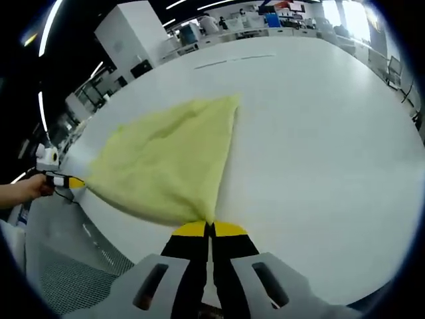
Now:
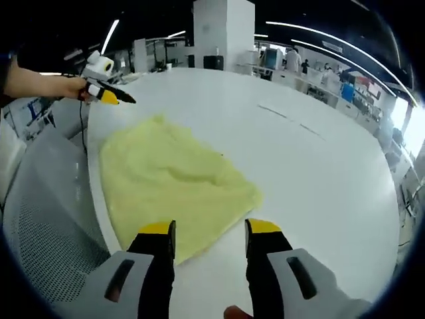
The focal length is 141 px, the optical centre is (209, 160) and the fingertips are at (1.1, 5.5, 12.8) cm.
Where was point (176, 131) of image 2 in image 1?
[141, 120]
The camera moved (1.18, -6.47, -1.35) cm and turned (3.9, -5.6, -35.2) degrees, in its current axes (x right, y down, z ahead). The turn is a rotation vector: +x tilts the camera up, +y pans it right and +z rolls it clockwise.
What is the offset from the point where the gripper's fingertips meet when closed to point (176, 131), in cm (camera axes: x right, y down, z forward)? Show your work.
Match in image 1: (141, 120)
Lens distortion: too large to triangulate
Depth by eye ≈ 33.2 cm
Right of the camera ≈ -8.1 cm
Down from the camera ≈ -7.0 cm
Offset = (right, down, depth) - fingertips = (-8.1, -7.0, 33.2) - (1.1, 5.5, 12.8) = (-9.2, -12.5, 20.4) cm
Would the fingertips close on that exact spot? no
